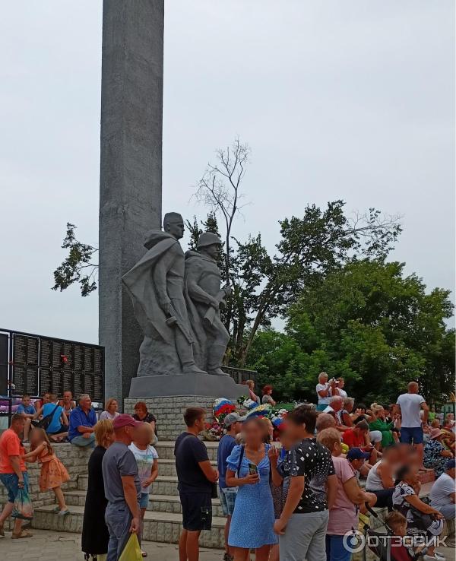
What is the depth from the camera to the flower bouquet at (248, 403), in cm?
1368.4
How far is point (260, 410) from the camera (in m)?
7.322
